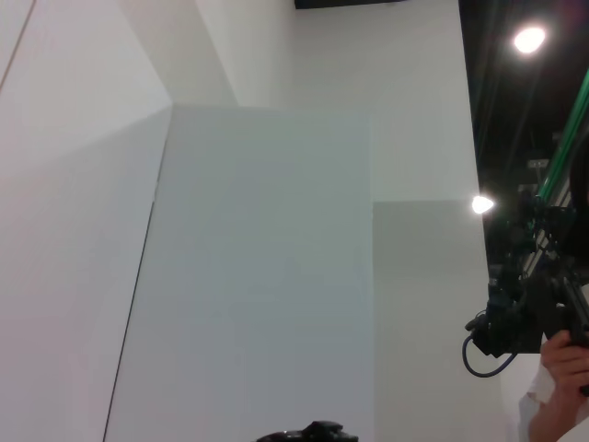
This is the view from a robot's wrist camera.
500 centimetres — is the surface at (463, 26) closer than that to the camera? yep
Who's closer to the camera, the surface at (245, 183) or the surface at (433, 117)? the surface at (245, 183)
Is the surface at (502, 135) less than 850 centimetres from the camera? yep
Which is the closer of the two, the surface at (292, 60) or the surface at (151, 67)? the surface at (151, 67)
depth from camera for the surface at (337, 61)
Roughly is fine. Spell it out. two hundred fifty centimetres
I'd like to know the distance between the surface at (502, 135) and the surface at (433, 117). Roughly is fine. Spell it out. two hundred sixty-six centimetres
